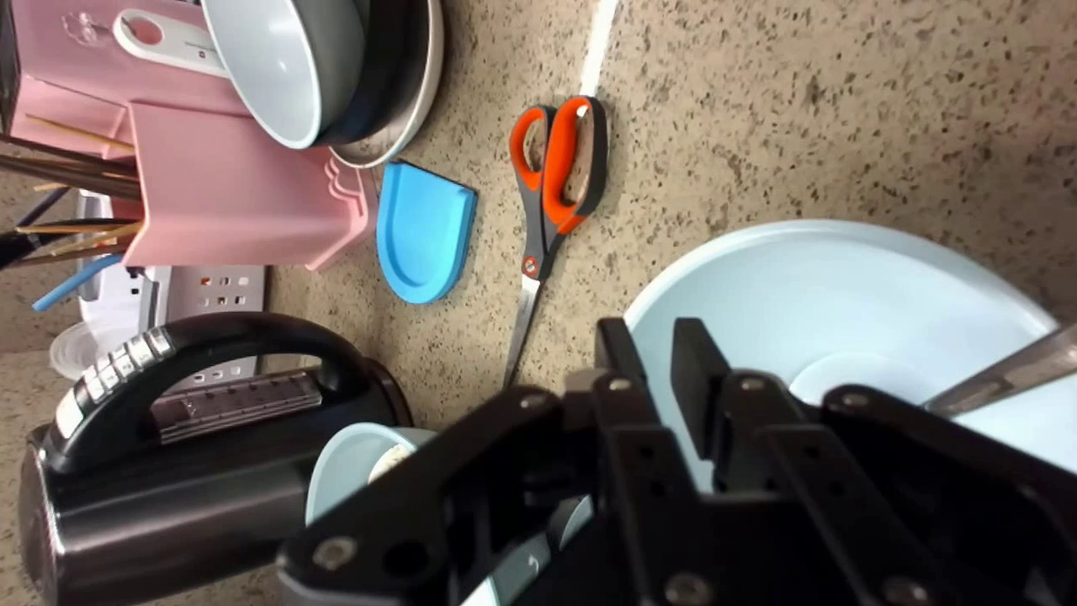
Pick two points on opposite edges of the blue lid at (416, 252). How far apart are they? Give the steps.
True span ≈ 10.2 cm
Endpoints: (407, 301), (433, 174)
Span in pixels = √((433 - 407)² + (301 - 174)²) = 130 px
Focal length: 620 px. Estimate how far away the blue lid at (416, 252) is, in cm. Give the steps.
Depth = focal length · true span / span in pixels = 620 · 10.2 / 130 = 48.6 cm
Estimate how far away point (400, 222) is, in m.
0.506
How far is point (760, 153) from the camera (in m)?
0.301
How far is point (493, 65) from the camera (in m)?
0.426
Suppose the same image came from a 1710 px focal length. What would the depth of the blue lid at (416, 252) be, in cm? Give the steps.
Depth = focal length · true span / span in pixels = 1710 · 10.2 / 130 = 134.2 cm
